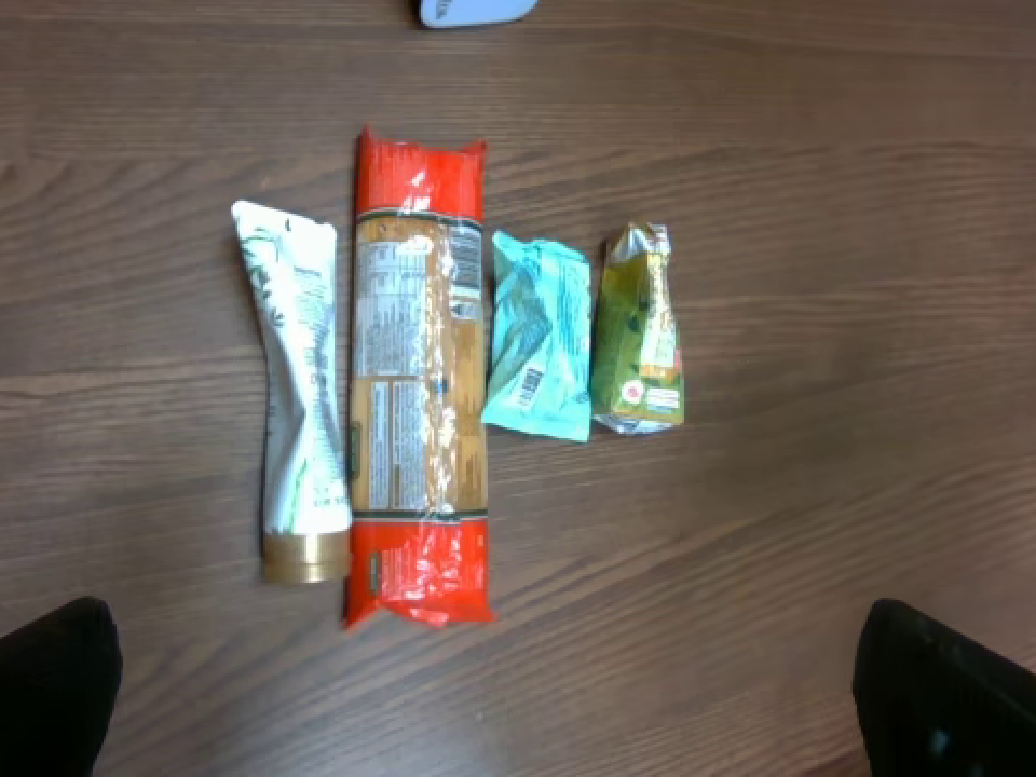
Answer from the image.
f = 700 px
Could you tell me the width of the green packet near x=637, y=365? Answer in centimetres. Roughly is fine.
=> 5 centimetres.
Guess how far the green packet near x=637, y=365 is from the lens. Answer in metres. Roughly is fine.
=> 0.45 metres.
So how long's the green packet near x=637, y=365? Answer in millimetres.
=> 136 millimetres.
